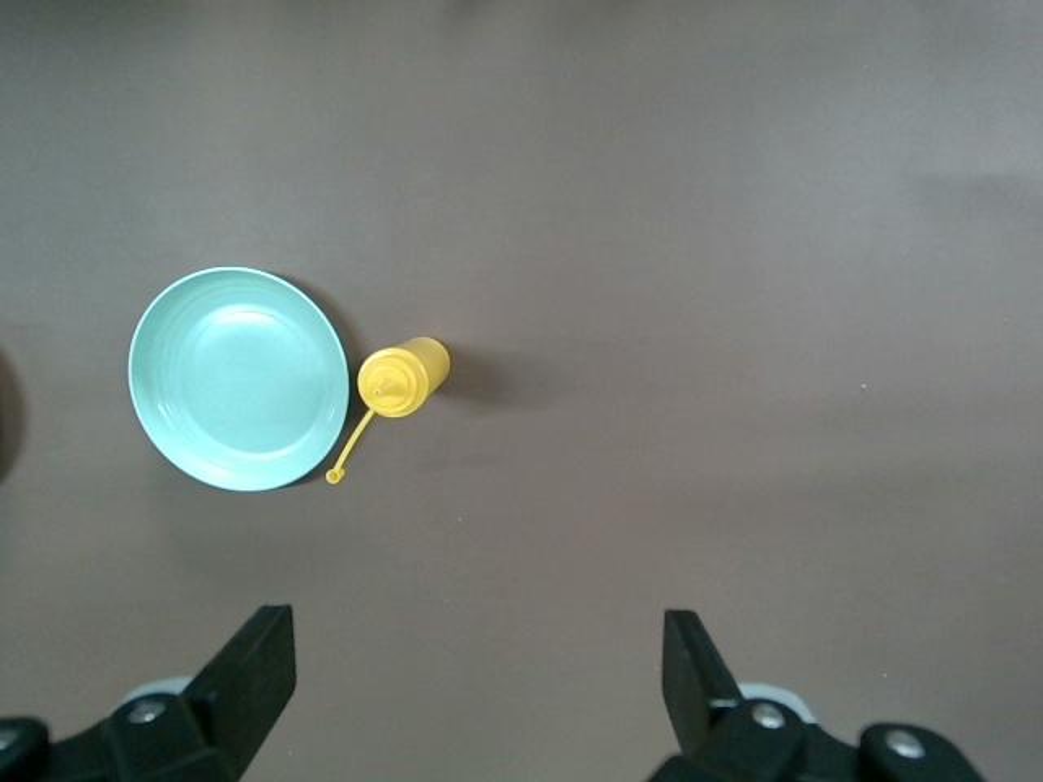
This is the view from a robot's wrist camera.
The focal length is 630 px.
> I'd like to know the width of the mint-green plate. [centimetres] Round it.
about 20cm
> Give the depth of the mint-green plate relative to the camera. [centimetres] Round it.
about 57cm
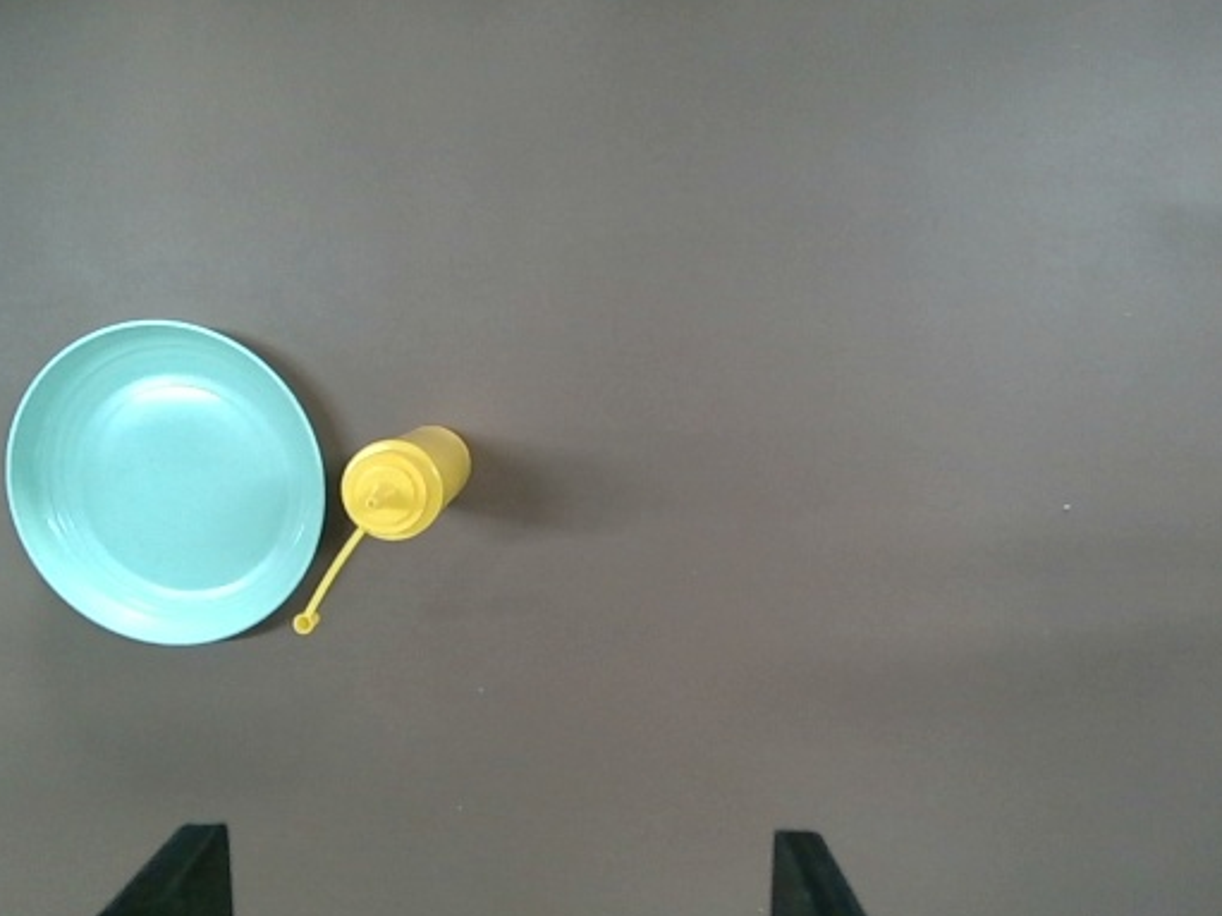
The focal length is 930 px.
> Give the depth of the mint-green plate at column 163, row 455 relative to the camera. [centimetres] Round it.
about 58cm
